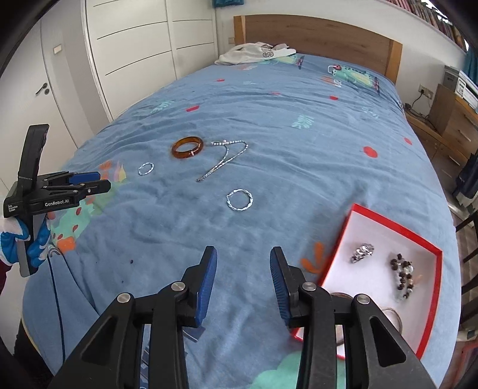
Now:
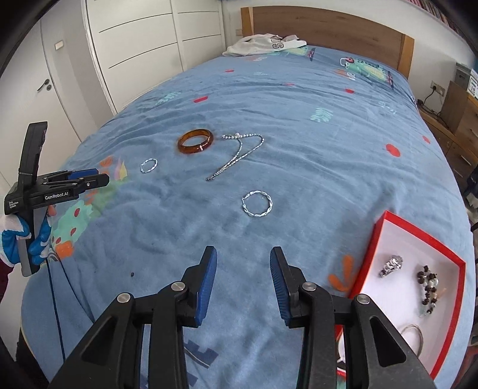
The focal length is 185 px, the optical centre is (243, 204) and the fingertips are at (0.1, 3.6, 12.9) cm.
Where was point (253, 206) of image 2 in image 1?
[236, 202]
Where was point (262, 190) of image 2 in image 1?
[244, 189]
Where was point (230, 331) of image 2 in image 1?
[216, 307]
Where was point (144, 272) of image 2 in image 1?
[142, 259]
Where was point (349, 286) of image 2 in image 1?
[321, 269]
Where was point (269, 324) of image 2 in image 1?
[249, 301]
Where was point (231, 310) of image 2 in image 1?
[216, 289]
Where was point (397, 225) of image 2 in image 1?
[368, 217]
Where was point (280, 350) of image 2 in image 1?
[260, 325]
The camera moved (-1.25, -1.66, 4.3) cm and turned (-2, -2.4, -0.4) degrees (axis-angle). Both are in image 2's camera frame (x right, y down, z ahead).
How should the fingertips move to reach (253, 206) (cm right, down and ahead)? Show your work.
Match in image 1: (236, 202)
Lens distortion: too large to triangulate
Depth ≈ 25.1 cm
Right of the camera = (x − centre x) × depth ÷ focal length = (253 − 243) × 25.1 ÷ 185 = 1.4 cm
Down from the camera = (y − centre y) × depth ÷ focal length = (206 − 204) × 25.1 ÷ 185 = 0.3 cm
From the fingertips = (right, down, depth) − fingertips = (1.4, 0.3, 25.1) − (0.1, 3.6, 12.9) = (1.3, -3.3, 12.2) cm
Between the fingers? no
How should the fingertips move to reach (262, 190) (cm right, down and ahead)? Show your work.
Match in image 1: (244, 189)
Lens distortion: small
Corrected for the turn = (244, 189) rotated by (2, 2.4, 0.4) degrees = (252, 182)
Parallax in x = 252 − 262 = -10 px
Pixels from centre = 252 − 243 = 9 px
Depth = (focal length × move right − pixels from centre × move ahead) ÷ parallax = (185 × (-1.25) − 9 × 4.3) ÷ (-10) = (-231.25 − 38.7) ÷ (-10) = -269.95 ÷ (-10) = 27.0 cm
Right of the camera = (x − centre x) × depth ÷ focal length = (262 − 243) × 27.0 ÷ 185 = 2.8 cm
Down from the camera = (y − centre y) × depth ÷ focal length = (190 − 204) × 27.0 ÷ 185 = -2.0 cm
From the fingertips = (right, down, depth) − fingertips = (2.8, -2.0, 27.0) − (0.1, 3.6, 12.9) = (2.7, -5.6, 14.1) cm
Between the fingers? no
